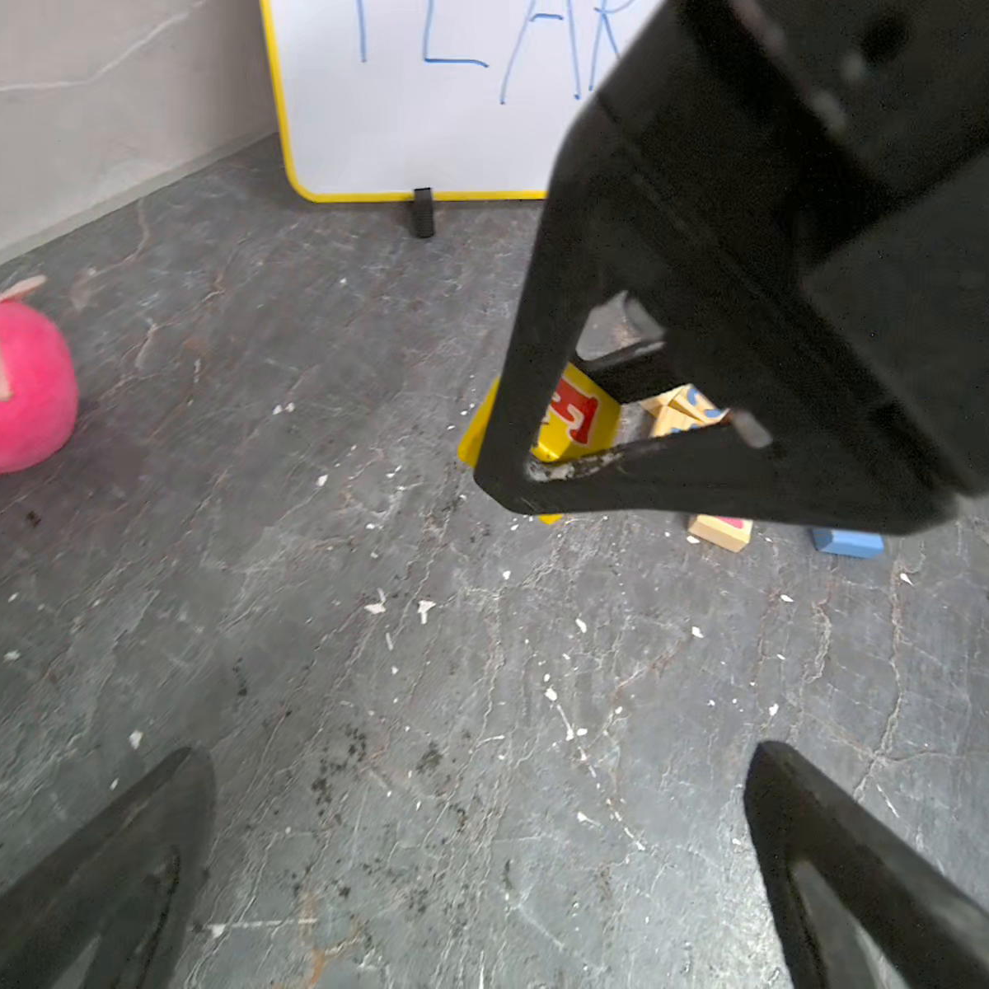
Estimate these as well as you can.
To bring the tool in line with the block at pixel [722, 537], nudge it right.
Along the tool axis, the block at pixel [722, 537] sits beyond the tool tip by 20.0 centimetres.
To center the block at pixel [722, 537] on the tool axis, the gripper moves 13.5 centimetres right and 8.4 centimetres down.
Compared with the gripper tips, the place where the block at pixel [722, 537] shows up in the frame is higher.
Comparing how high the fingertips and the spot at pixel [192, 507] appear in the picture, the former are lower.
